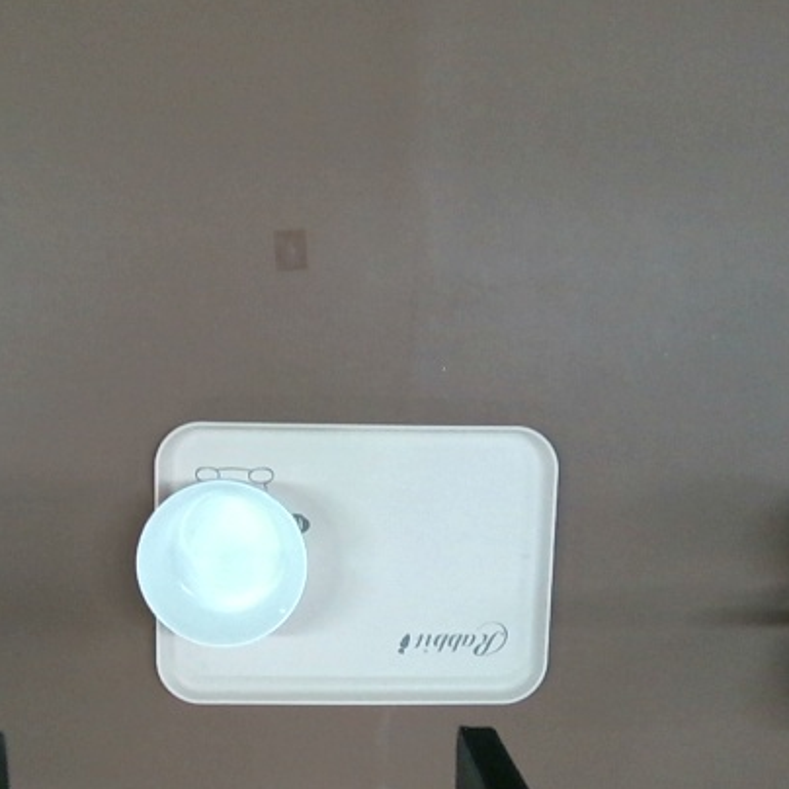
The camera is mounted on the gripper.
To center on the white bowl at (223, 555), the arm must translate left.
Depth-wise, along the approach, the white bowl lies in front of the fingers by 40.2 cm.
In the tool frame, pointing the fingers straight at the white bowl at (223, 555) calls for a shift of 3.5 cm left and 4.7 cm down.
